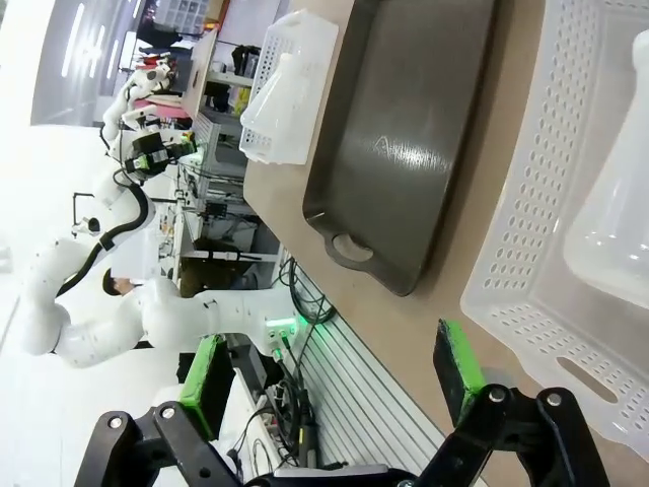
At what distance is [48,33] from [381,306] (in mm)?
4769

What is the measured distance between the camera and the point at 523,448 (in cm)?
8.6

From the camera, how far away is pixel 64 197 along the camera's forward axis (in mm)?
3140

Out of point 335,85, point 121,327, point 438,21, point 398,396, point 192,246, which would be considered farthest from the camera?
point 192,246

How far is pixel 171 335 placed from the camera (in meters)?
0.793

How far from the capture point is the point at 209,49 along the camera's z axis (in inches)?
77.96

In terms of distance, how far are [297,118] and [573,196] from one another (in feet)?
1.557

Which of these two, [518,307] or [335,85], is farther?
[335,85]

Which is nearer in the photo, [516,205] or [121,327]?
[516,205]

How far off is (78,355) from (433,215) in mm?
861

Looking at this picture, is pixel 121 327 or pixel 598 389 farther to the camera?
pixel 121 327

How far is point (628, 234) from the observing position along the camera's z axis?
7.68 inches

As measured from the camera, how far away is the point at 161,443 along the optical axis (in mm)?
86

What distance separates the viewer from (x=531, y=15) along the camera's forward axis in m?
0.260

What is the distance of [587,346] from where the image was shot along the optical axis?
22.2 cm

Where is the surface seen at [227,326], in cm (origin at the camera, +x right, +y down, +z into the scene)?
(-23.7, 17.7, 86.0)

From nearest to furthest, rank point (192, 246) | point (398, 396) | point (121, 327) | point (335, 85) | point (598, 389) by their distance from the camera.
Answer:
point (598, 389), point (335, 85), point (398, 396), point (121, 327), point (192, 246)

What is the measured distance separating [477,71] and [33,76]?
175.45 inches

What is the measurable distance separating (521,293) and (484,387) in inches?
8.18

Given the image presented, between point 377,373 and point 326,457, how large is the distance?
307 mm

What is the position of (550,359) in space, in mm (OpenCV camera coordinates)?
(152, 72, 210)

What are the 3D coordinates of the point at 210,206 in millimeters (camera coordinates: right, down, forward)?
(-800, -322, 2465)

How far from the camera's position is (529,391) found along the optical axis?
0.268 m
